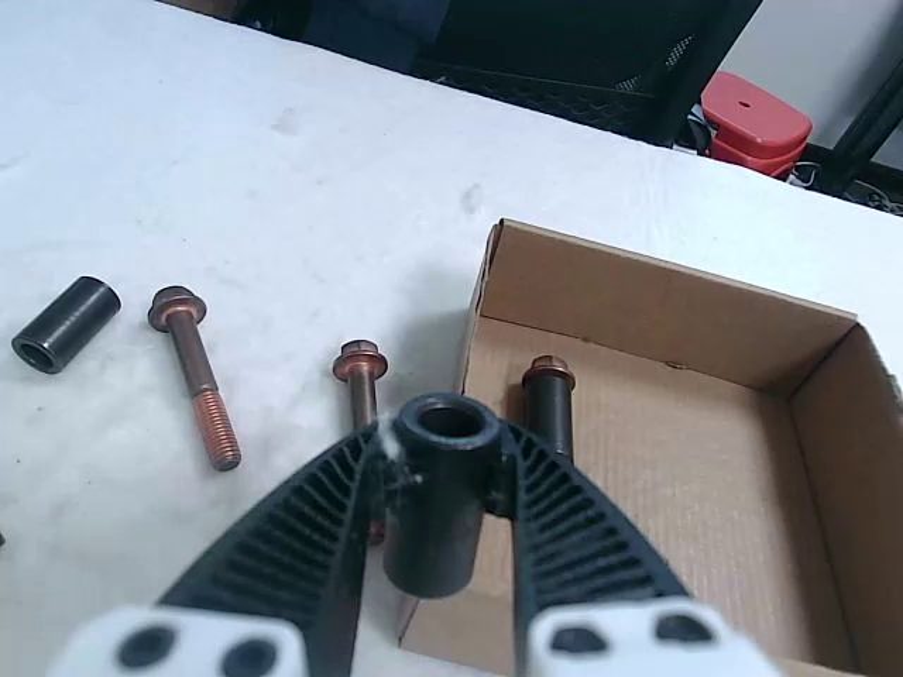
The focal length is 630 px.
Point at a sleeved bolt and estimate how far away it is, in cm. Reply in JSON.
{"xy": [550, 402], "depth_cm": 28.8}
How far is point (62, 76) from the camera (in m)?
0.399
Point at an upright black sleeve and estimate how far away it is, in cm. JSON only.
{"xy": [440, 529], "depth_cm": 12.7}
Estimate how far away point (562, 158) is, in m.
0.479
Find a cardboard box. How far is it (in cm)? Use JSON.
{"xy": [663, 302], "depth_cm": 32.1}
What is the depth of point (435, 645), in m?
0.214
